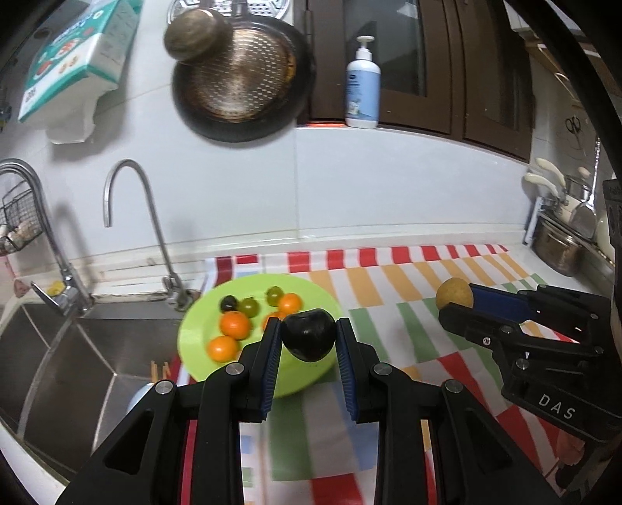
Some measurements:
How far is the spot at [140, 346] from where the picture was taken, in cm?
29.3 centimeters.
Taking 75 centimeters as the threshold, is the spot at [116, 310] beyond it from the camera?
No.
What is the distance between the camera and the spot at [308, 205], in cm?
41.9 centimeters.
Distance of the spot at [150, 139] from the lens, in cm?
30.3 centimeters.
